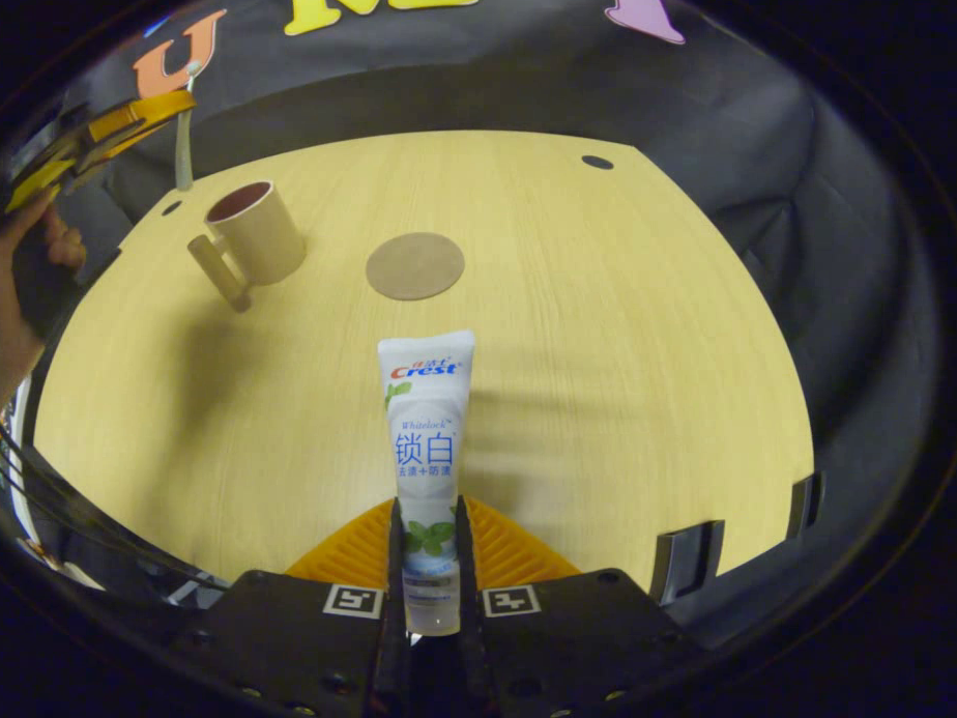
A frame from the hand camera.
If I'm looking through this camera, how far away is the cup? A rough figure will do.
Roughly 0.24 metres.
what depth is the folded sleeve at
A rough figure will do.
This photo doesn't show any folded sleeve.
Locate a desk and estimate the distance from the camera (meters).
(x=619, y=335), 0.24 metres
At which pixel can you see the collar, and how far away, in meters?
I can't spot any collar.
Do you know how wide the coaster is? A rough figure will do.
Roughly 0.09 metres.
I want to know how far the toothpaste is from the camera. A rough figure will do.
Roughly 0.13 metres.
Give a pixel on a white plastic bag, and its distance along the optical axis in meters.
I can't find the white plastic bag in this picture.
